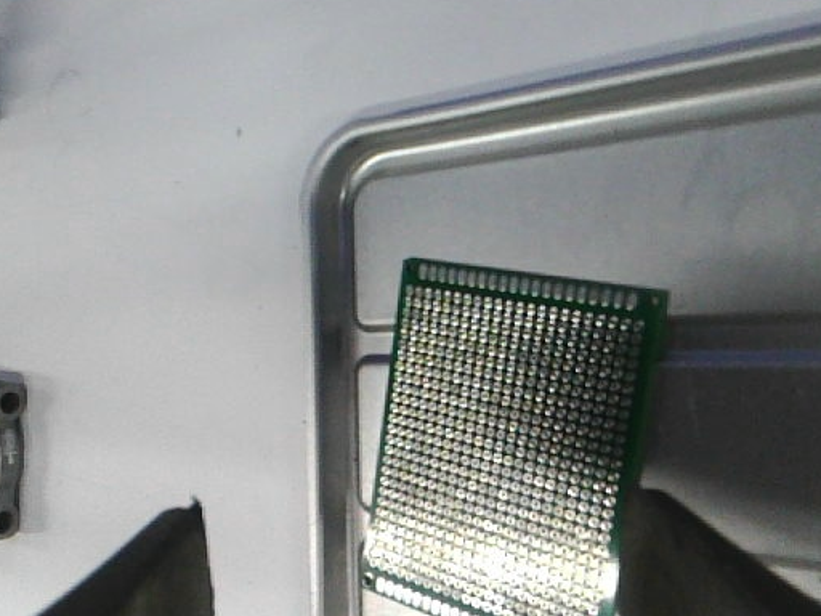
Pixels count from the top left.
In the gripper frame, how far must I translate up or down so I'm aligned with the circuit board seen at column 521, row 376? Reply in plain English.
The circuit board seen at column 521, row 376 is 0.2 inches up.
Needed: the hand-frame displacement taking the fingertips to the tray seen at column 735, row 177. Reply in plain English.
2.3 inches to the right, 1.9 inches up and 2.0 inches forward, gripper frame.
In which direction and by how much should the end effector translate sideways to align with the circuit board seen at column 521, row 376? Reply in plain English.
Around 0.9 inches to the right.
